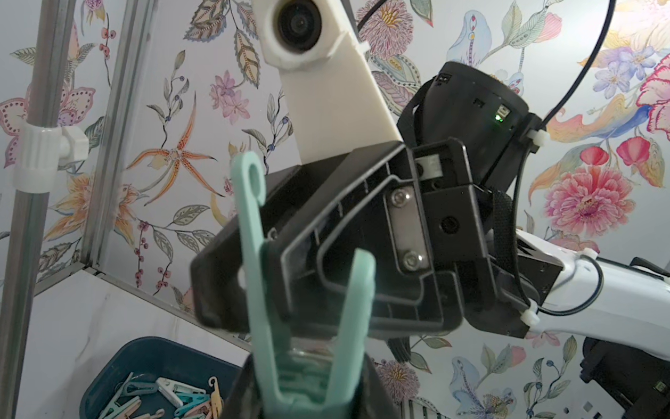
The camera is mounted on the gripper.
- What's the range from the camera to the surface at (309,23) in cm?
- 13.3 centimeters
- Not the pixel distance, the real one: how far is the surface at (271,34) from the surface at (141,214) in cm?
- 74.1 centimeters
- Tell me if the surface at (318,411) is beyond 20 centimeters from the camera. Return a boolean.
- False
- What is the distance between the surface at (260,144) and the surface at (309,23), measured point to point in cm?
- 56.8 centimeters
